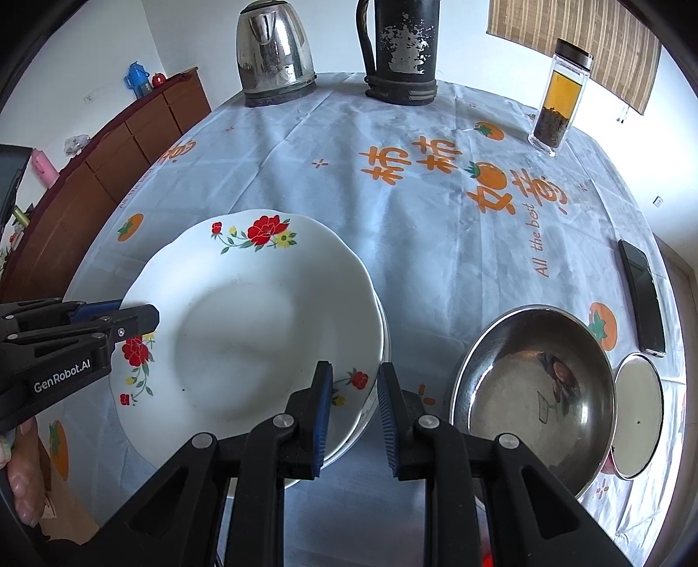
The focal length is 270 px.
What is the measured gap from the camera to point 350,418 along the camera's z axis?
11.4 centimetres

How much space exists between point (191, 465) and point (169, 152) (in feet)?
1.84

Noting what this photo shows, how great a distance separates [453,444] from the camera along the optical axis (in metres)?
0.06

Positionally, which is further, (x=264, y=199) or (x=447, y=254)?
(x=264, y=199)

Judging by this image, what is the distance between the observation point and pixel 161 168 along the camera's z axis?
0.35 meters

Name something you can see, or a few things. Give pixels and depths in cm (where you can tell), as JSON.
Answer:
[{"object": "round lid", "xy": [639, 415]}, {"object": "tea bottle", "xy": [559, 96]}, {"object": "wooden cabinet", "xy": [109, 175]}, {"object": "steel bowl", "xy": [537, 393], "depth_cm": 13.6}, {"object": "steel kettle", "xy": [275, 52]}, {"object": "phone", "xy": [644, 297]}]

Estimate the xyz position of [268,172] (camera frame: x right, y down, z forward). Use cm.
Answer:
(-10.3, -16.0, 29.6)

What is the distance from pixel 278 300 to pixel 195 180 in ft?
0.94

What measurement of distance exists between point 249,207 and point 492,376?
10.94 inches

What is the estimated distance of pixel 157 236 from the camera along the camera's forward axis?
265mm

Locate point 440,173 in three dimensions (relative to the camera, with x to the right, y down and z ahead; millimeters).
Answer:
(104, -149, 277)

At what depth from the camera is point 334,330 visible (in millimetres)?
146

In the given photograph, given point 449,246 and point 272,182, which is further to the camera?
point 272,182

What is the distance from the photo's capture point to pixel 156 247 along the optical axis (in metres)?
0.26

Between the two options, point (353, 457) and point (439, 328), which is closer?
point (353, 457)

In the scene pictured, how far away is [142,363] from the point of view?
0.13 m

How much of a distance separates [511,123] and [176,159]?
2.035 ft

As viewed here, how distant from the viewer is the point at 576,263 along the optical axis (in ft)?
0.70
